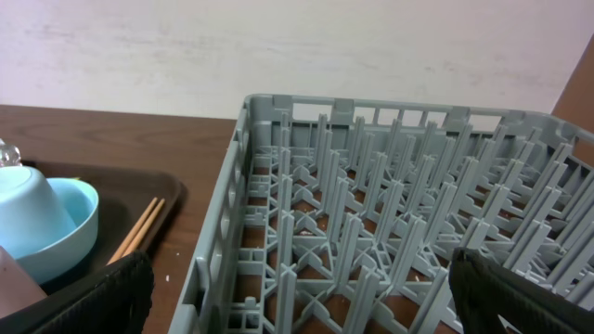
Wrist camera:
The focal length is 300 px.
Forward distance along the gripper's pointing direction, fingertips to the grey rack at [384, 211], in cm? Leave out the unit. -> 19.1
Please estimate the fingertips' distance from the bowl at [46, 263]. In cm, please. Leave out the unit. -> 26.9
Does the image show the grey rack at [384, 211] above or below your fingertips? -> above
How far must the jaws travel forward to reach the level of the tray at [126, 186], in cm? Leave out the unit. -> 27.1
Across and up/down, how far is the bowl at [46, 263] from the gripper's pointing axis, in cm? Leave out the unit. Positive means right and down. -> (-21.2, 11.1)
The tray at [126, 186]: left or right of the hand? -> left
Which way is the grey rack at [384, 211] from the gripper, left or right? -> right
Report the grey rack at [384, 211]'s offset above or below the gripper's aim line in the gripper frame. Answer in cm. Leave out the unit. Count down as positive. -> 10.0
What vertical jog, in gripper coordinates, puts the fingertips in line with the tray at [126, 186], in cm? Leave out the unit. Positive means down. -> 11.6
